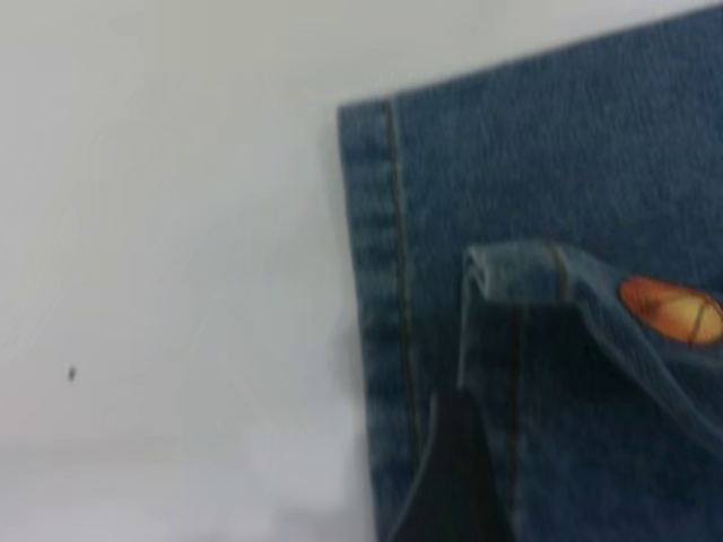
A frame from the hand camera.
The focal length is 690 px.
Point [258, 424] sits 184 mm from the camera.
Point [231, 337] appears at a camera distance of 190 mm.
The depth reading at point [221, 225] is 198 mm.
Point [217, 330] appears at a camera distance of 191 mm.
